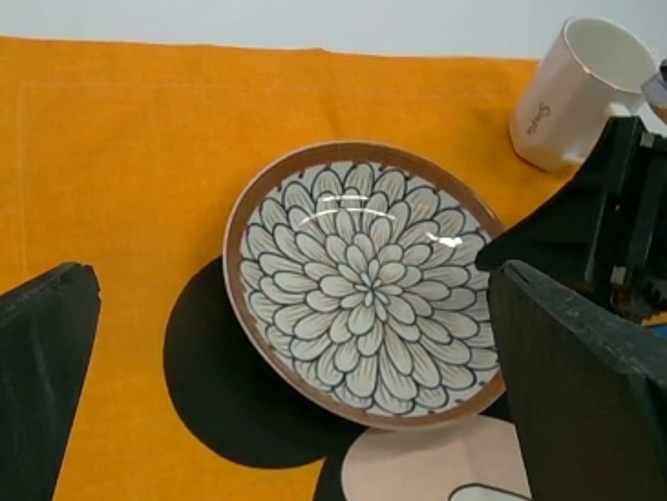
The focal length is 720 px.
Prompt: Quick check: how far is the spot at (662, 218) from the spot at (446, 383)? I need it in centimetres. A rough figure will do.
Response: around 16 centimetres

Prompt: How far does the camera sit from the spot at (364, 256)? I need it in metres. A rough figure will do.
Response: around 0.49 metres

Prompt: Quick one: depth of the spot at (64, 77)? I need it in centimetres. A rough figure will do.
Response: around 50 centimetres

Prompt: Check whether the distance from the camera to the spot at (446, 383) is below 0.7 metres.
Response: yes

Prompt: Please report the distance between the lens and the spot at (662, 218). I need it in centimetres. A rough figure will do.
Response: around 39 centimetres

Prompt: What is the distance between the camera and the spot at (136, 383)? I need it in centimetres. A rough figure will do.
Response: around 41 centimetres

